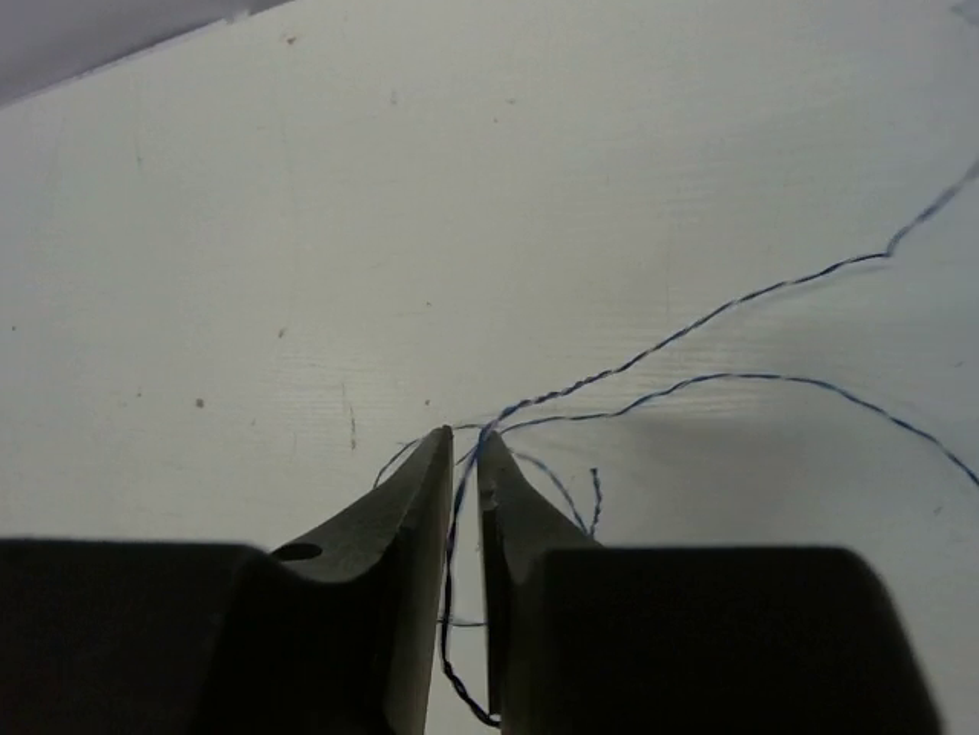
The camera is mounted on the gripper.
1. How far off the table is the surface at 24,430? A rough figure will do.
about 0 millimetres
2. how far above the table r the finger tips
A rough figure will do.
about 105 millimetres
